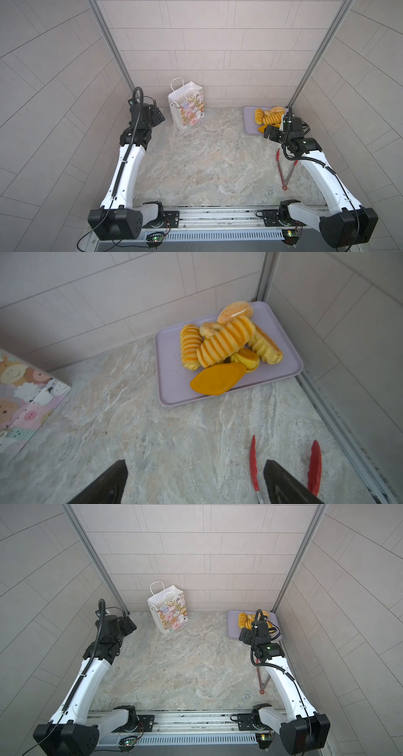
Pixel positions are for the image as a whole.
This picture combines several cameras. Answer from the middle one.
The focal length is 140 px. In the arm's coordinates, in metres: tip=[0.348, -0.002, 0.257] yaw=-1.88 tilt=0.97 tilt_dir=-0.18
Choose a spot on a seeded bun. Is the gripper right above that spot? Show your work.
Seeded bun: pixel (235, 311)
Spot straight below the gripper: (213, 468)
Error right in the picture ≈ 0.096 m
Error up in the picture ≈ 0.383 m
Picture right, in the arm's axes = (cos(yaw), sin(yaw)) = (cos(-1.88), sin(-1.88)) = (-0.304, -0.953)
Picture up, in the arm's axes = (-sin(yaw), cos(yaw)) = (0.953, -0.304)
Move = error right × picture right + error up × picture up = 0.096 × (-0.304, -0.953) + 0.383 × (0.953, -0.304) = (0.336, -0.208) m
Goal = tip + move = (0.348, -0.002) + (0.336, -0.208) = (0.684, -0.210) m
Distance to move = √(0.336² + (-0.208)²) = 0.395 m
Lined up (within 0.02 m)? 0.395 ≥ 0.02, so no
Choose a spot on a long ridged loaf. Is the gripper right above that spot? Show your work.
Long ridged loaf: pixel (225, 343)
Spot straight below the gripper: (213, 468)
Error right in the picture ≈ 0.051 m
Error up in the picture ≈ 0.239 m
Picture right, in the arm's axes = (cos(yaw), sin(yaw)) = (cos(-1.88), sin(-1.88)) = (-0.304, -0.953)
Picture up, in the arm's axes = (-sin(yaw), cos(yaw)) = (0.953, -0.304)
Move = error right × picture right + error up × picture up = 0.051 × (-0.304, -0.953) + 0.239 × (0.953, -0.304) = (0.212, -0.121) m
Goal = tip + move = (0.348, -0.002) + (0.212, -0.121) = (0.560, -0.123) m
Distance to move = √(0.212² + (-0.121)²) = 0.244 m
Lined up (within 0.02 m)? 0.244 ≥ 0.02, so no
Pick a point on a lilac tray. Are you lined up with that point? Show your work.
Lilac tray: pixel (172, 374)
Spot straight below the gripper: (213, 468)
Error right in the picture ≈ -0.106 m
Error up in the picture ≈ 0.232 m
Picture right, in the arm's axes = (cos(yaw), sin(yaw)) = (cos(-1.88), sin(-1.88)) = (-0.304, -0.953)
Picture up, in the arm's axes = (-sin(yaw), cos(yaw)) = (0.953, -0.304)
Move = error right × picture right + error up × picture up = -0.106 × (-0.304, -0.953) + 0.232 × (0.953, -0.304) = (0.253, 0.030) m
Goal = tip + move = (0.348, -0.002) + (0.253, 0.030) = (0.601, 0.028) m
Distance to move = √(0.253² + 0.030²) = 0.255 m
Lined up (within 0.02 m)? 0.255 ≥ 0.02, so no
